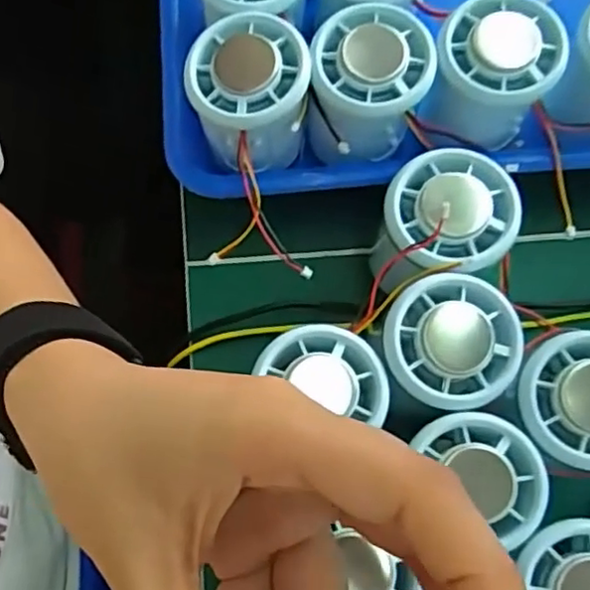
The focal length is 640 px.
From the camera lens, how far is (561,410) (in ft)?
0.88

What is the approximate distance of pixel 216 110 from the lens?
0.31 m

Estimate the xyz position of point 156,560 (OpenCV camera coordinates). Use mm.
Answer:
(-34, 65, 144)

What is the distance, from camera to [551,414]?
270mm

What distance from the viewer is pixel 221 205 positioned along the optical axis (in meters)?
0.33

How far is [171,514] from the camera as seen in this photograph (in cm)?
14.5

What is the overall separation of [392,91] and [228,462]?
221 millimetres

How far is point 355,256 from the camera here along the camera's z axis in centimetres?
35.1

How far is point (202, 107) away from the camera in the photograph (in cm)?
30.6

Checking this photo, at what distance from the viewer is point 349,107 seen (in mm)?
310

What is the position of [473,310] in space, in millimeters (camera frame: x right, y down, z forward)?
(72, 9, 277)

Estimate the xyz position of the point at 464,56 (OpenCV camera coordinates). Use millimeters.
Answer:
(74, -104, 328)

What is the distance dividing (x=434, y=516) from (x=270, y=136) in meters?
0.23

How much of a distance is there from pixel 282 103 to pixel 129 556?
220 mm

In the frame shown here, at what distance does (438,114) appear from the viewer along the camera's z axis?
1.090 feet
